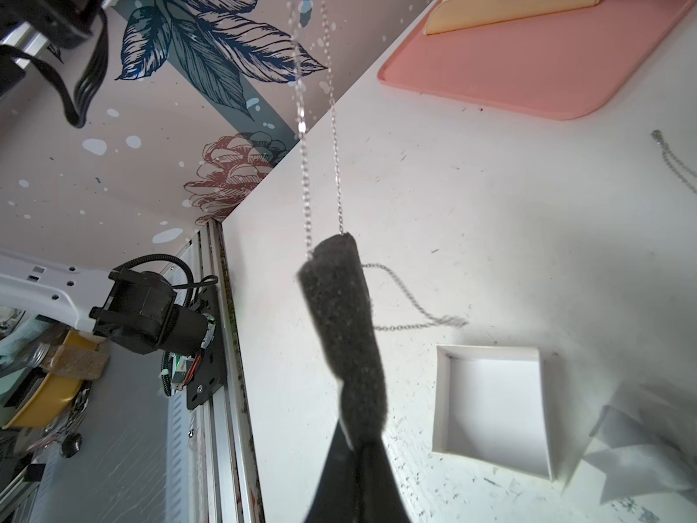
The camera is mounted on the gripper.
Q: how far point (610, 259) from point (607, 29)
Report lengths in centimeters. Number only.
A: 25.9
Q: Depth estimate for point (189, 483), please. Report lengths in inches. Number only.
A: 14.2
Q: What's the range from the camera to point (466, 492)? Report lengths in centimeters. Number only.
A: 21.0
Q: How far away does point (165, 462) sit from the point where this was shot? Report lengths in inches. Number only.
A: 15.9
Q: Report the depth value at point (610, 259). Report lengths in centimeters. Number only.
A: 21.9
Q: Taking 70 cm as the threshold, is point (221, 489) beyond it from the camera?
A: No.
